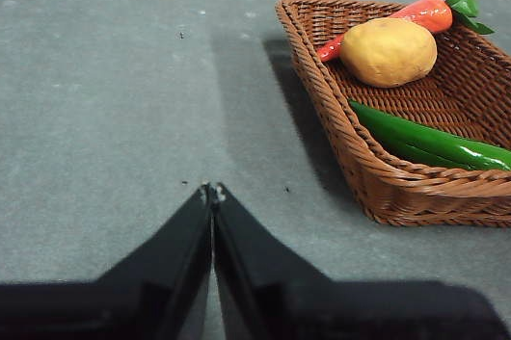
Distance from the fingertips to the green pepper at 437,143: 234 millimetres.
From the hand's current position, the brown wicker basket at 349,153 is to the right.
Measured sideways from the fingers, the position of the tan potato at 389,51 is 157 millimetres to the right.
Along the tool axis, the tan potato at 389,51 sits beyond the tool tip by 270 millimetres.
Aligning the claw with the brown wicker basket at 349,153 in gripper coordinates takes 83 millimetres to the right and 47 millimetres down.
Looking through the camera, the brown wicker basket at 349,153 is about 267 millimetres away.
